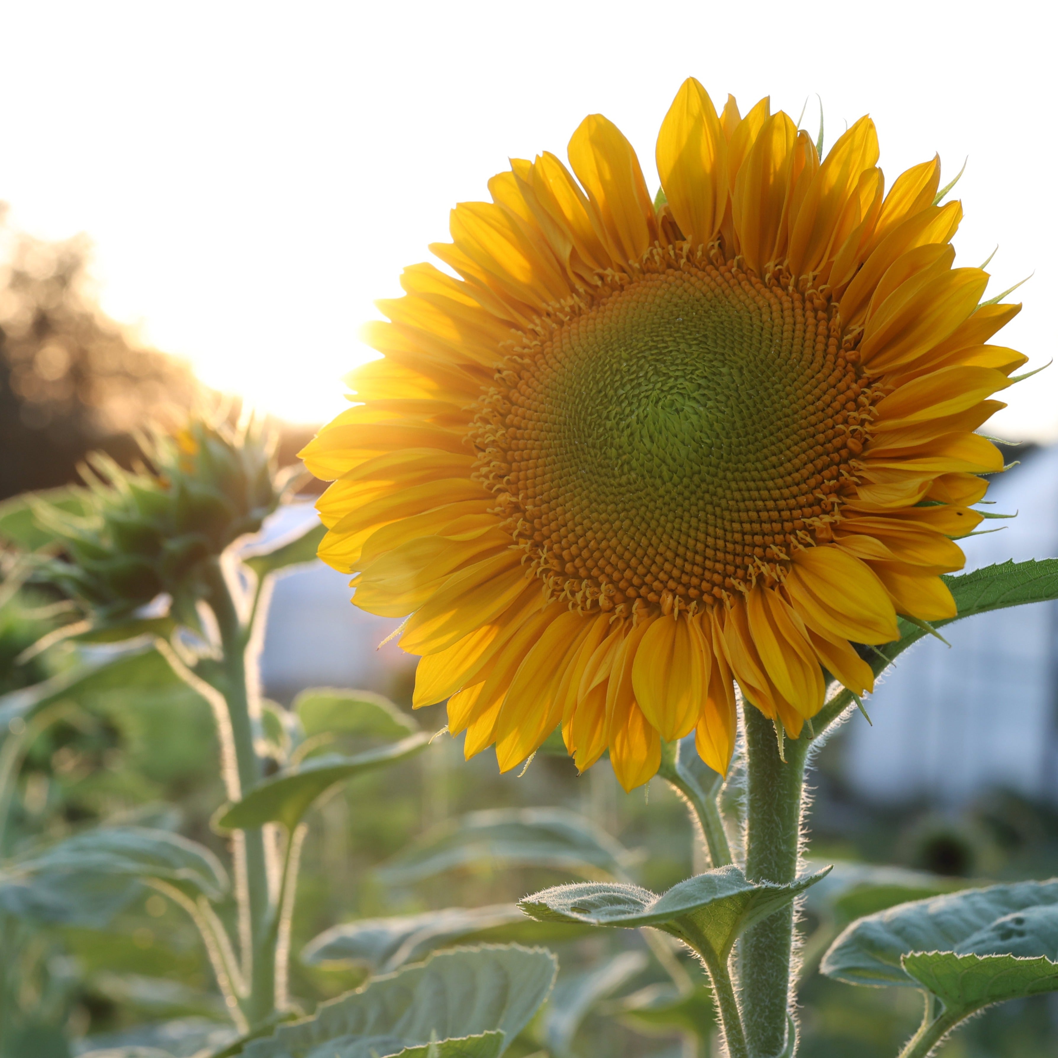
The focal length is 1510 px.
The sunflower bud seen at 163,517: how long?
Answer:
9.2 centimeters
Is the sunflower center disc small enough across to fit a 6 centimeters opening?
Answer:
No
Do you know how wide the sunflower seen at 668,439 is?
Answer:
18.0 centimeters
Which is closer: the sunflower leaf seen at 675,908, the sunflower seen at 668,439?
Answer:
The sunflower leaf
Depth of the sunflower bud seen at 163,517 from the viewer?
Answer:
54.0 centimeters
